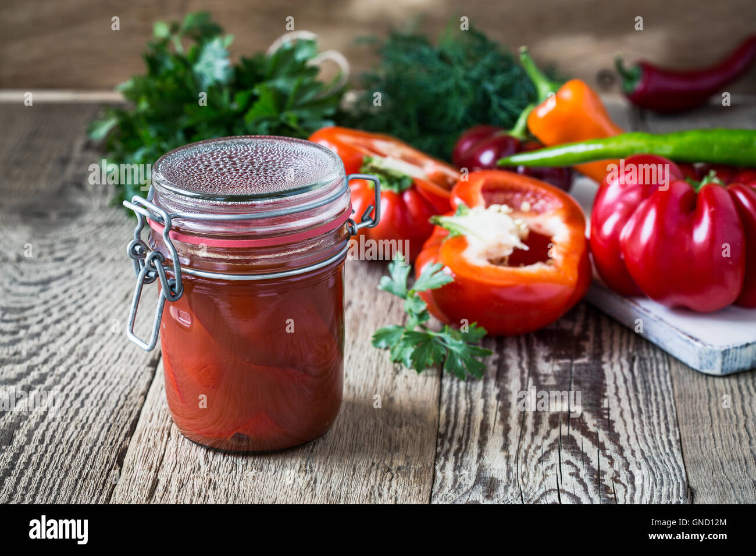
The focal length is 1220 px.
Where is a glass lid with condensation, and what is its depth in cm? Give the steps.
Location: (247, 168)
Endpoints: (152, 171), (342, 166)
Apparent span = √((342 − 152)² + (171 − 166)²) = 190 px
True span ≈ 8.5 cm
Distance from the camera = focal length × true span / apparent span = 1220 × 8.5 / 190 = 54.6 cm
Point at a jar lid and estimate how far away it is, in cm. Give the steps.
Location: (251, 188)
Endpoints: (153, 185), (348, 190)
Apparent span = √((348 − 153)² + (190 − 185)²) = 195 px
True span ≈ 8.5 cm
Distance from the camera = focal length × true span / apparent span = 1220 × 8.5 / 195 = 53.2 cm
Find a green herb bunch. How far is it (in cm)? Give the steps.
Location: (224, 89)
Endpoints: (91, 125), (342, 89)
Apparent span = √((342 − 91)² + (125 − 89)²) = 254 px
True span ≈ 17.5 cm
Distance from the camera = focal length × true span / apparent span = 1220 × 17.5 / 254 = 84.1 cm
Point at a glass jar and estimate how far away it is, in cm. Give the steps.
Location: (249, 288)
Endpoints: (244, 136), (251, 449)
Apparent span = √((251 − 244)² + (449 − 136)²) = 313 px
True span ≈ 13.9 cm
Distance from the camera = focal length × true span / apparent span = 1220 × 13.9 / 313 = 54.2 cm
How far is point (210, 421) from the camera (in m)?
0.56
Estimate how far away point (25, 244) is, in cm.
78.1
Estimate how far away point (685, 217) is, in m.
0.65
